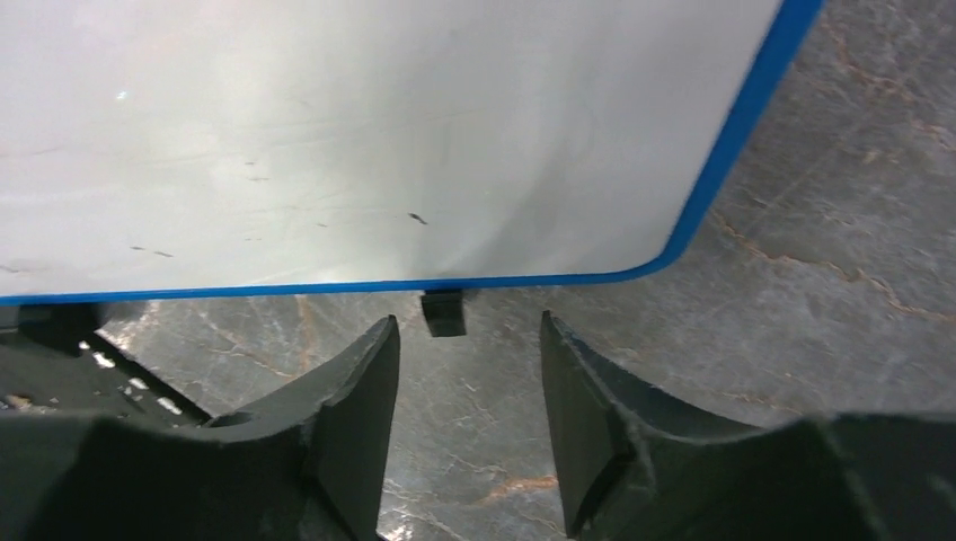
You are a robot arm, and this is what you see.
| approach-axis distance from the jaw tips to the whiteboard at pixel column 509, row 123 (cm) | 1.2 |
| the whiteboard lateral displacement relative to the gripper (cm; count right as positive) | +0.9 |
